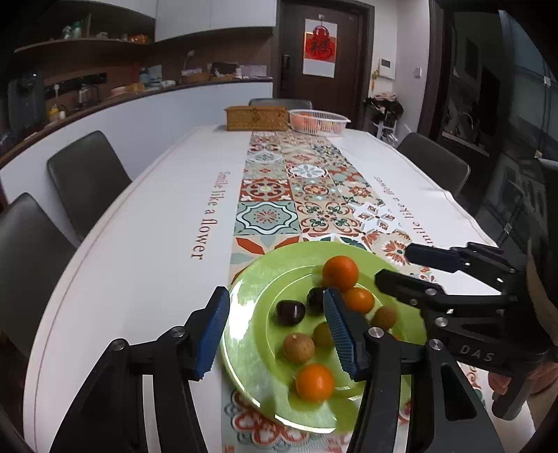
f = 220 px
**Compute the norm of the vector from point (372,131) to point (110,263). Measure in cm.**
Around 225.9 cm, point to point.

**I need the actual distance from point (172,273) to point (347,234), not the on-screen one. Measure in cm.**
25.6 cm or so.

**Does the camera see point (219,98) from a shorter distance than point (172,273)?**
no

**Between point (110,263) and point (372,131), which is nearer the lens?**
Point (110,263) is closest.

